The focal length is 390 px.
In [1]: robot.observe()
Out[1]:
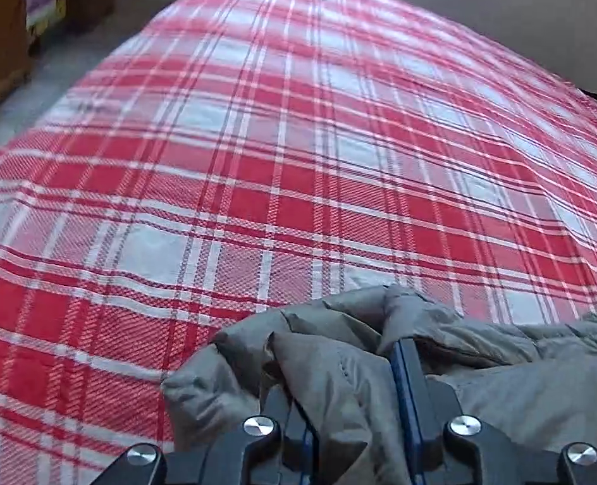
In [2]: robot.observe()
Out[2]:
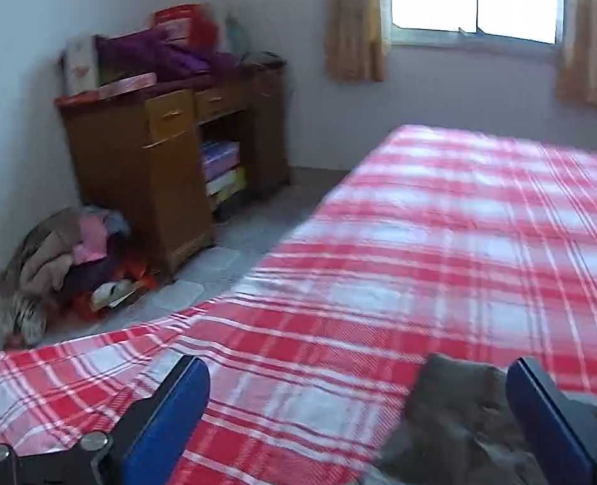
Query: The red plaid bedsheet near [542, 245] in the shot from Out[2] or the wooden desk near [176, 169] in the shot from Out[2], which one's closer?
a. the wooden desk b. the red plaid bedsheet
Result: b
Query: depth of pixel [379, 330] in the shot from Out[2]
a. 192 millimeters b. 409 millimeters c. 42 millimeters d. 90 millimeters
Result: b
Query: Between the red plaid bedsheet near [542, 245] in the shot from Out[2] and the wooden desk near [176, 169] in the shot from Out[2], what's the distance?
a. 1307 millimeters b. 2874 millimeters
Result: a
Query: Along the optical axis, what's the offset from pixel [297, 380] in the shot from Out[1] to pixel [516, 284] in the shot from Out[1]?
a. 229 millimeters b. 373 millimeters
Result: a
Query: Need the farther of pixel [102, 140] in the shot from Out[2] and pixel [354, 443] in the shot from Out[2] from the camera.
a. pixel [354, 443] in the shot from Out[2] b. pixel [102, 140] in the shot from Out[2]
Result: b
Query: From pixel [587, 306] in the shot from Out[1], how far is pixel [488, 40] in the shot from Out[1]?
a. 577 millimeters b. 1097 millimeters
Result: b
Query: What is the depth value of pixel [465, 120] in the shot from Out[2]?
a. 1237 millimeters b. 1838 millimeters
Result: b
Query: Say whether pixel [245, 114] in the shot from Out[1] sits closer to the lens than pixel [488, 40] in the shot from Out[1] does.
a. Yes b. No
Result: a
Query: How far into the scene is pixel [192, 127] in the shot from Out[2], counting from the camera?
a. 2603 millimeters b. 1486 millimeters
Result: b
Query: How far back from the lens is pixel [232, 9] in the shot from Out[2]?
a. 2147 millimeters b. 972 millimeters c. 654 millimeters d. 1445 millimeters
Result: a
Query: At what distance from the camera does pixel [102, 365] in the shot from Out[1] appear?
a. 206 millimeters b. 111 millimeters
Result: a
